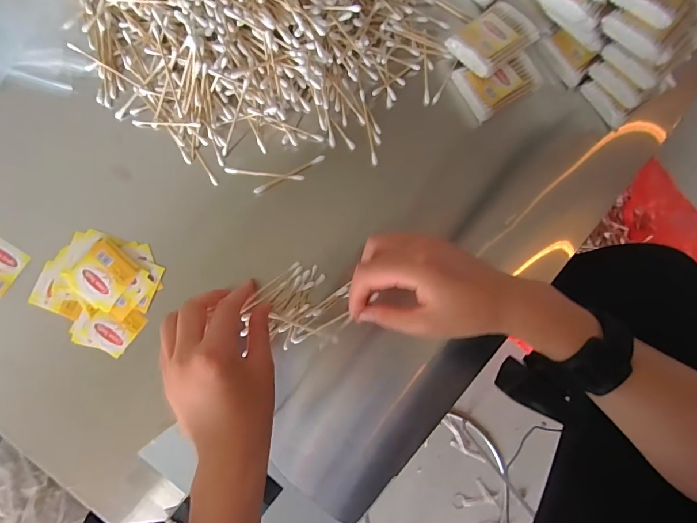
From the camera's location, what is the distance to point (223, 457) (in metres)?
0.27

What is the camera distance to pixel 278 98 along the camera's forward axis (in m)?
0.35

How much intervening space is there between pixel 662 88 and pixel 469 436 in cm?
69.7

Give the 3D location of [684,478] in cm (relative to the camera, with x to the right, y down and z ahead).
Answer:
(24.1, 15.5, 26.6)

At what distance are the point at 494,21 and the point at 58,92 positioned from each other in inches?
15.93

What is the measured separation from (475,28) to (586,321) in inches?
11.25

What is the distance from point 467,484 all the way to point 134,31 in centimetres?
94.4

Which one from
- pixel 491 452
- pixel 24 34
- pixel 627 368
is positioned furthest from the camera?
pixel 491 452

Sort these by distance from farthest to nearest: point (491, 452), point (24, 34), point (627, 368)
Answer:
point (491, 452)
point (24, 34)
point (627, 368)

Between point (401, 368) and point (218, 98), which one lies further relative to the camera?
point (401, 368)

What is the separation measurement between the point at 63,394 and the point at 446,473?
729 mm

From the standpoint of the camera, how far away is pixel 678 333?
1.148 ft

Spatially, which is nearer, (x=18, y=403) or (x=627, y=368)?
(x=627, y=368)

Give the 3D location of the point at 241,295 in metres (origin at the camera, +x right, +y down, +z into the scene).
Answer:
(-0.088, 0.028, 0.325)

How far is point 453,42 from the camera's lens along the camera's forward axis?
356 millimetres

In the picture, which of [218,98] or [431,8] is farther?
[431,8]

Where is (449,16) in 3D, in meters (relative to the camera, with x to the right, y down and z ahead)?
(0.105, -0.252, 0.388)

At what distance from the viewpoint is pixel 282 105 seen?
34.9cm

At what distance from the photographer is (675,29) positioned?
31.6 centimetres

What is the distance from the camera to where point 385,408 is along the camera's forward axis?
45.3cm

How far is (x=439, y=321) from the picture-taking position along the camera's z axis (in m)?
0.27

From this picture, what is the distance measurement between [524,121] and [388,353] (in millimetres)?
355

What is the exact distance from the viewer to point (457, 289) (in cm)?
26.4
